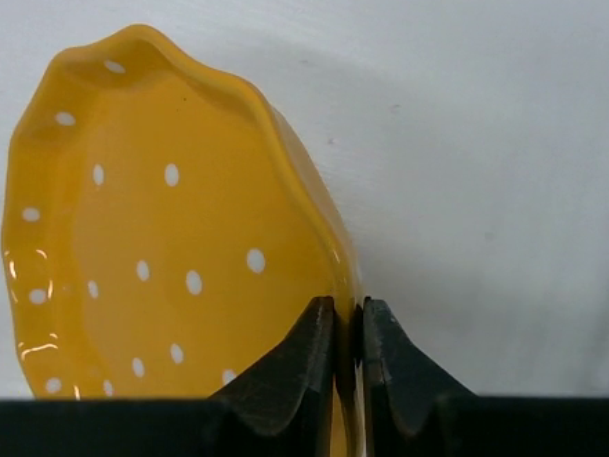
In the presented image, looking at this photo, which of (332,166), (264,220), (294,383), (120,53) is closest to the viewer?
(294,383)

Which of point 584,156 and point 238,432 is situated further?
point 584,156

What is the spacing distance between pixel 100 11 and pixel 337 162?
5.55 inches

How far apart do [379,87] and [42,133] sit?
0.523 feet

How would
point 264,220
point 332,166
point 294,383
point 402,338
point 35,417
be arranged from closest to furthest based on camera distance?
1. point 35,417
2. point 294,383
3. point 402,338
4. point 264,220
5. point 332,166

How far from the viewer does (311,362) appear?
3.83 inches

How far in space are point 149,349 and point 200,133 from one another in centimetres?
8.3

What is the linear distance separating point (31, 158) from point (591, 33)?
28.5 cm

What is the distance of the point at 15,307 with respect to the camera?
23.5 centimetres

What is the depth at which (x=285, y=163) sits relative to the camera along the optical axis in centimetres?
14.8

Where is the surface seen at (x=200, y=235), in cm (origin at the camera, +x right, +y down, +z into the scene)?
(-3.3, 0.2, 17.8)

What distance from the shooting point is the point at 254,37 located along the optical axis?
11.14 inches

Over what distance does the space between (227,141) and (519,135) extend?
183 mm

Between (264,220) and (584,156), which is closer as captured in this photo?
(264,220)

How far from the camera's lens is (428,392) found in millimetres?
80

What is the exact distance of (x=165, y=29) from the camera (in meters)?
0.282

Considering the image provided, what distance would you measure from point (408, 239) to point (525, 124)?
0.090 meters

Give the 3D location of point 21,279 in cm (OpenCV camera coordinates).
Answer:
(-11.7, 2.1, 23.5)

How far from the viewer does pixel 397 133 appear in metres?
0.283

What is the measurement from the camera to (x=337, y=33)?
0.284 m

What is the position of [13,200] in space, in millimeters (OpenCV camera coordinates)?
(-117, -11, 227)

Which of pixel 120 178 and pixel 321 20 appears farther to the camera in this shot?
pixel 321 20

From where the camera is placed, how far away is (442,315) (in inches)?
11.05
